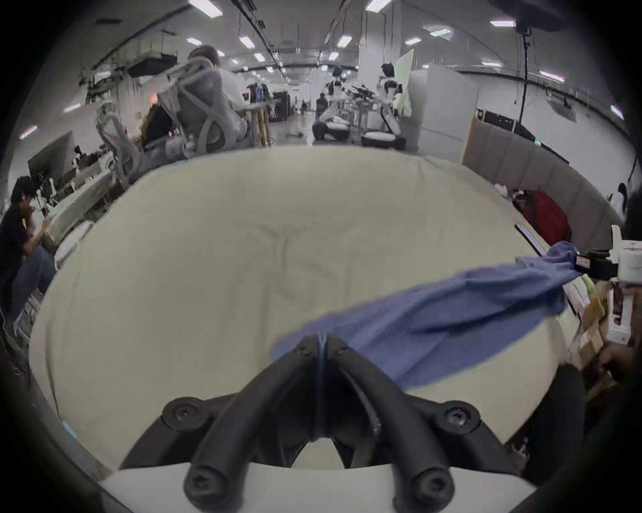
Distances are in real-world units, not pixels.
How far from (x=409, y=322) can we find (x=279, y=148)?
2.970ft

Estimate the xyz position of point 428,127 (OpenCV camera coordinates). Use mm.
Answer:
(1710, -2086, 2269)

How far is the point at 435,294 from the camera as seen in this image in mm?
204

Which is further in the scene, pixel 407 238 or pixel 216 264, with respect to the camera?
pixel 407 238

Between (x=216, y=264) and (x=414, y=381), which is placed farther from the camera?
(x=216, y=264)

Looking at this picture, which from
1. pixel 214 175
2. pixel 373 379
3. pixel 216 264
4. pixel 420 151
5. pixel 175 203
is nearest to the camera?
pixel 373 379

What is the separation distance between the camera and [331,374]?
0.08m

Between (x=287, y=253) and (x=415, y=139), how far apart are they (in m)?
3.43

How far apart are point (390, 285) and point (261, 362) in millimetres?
184

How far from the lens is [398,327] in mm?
170

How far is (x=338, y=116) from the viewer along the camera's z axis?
310.2cm

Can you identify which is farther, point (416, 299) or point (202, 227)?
point (202, 227)

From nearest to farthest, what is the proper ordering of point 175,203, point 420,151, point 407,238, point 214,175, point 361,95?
1. point 407,238
2. point 175,203
3. point 214,175
4. point 361,95
5. point 420,151

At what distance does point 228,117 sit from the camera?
32.74 inches

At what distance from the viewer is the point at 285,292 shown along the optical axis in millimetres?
231

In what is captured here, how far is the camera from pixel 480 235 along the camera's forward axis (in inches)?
14.04

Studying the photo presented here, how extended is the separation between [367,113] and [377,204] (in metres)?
3.65

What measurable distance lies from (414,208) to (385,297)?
0.929ft

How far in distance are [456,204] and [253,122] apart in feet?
4.35

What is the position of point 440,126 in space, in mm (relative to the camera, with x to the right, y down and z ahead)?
(1932, -2127, 2204)

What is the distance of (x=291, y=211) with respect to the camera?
14.70 inches

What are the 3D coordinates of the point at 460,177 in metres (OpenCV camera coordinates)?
(0.668, -0.386, 0.708)

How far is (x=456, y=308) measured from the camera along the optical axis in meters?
0.19
